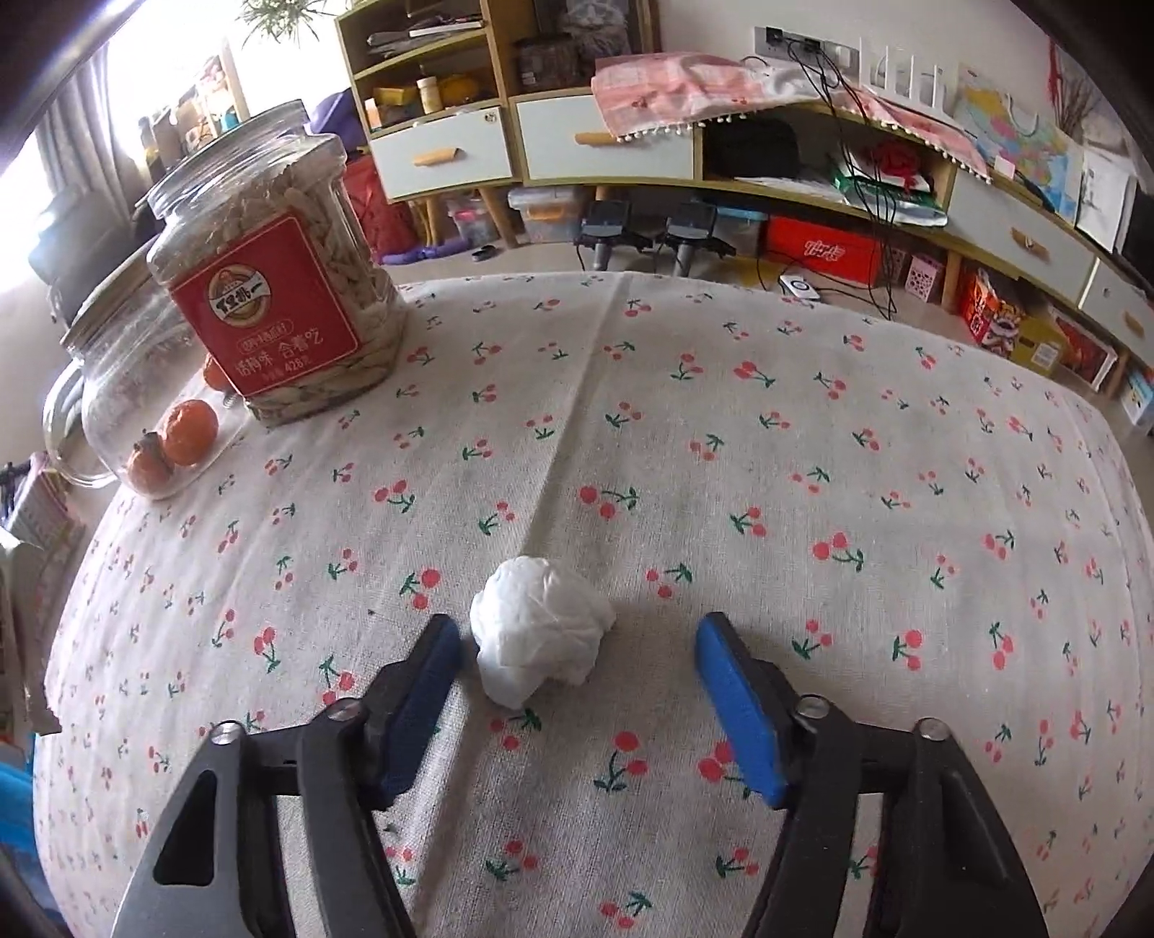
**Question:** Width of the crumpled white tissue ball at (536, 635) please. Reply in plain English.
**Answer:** Just about 34 mm.

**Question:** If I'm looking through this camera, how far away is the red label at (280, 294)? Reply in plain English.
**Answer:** Roughly 137 mm from the viewpoint.

